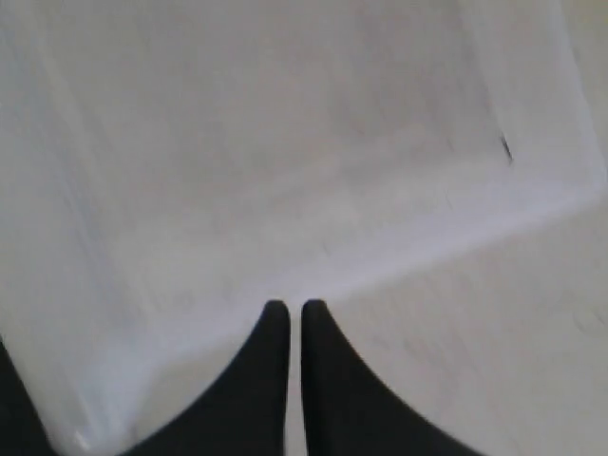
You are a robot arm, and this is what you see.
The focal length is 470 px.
> I want to know how far the spot at (x=581, y=171) is from the camera. Give it in inches.
~10.3 inches
> Tell me how far into the scene the spot at (x=333, y=349) sits, measured from the camera. Give it in inches.
~3.6 inches
> How far from the spot at (x=581, y=171) is the spot at (x=454, y=400)? Give it in inches.
~5.8 inches
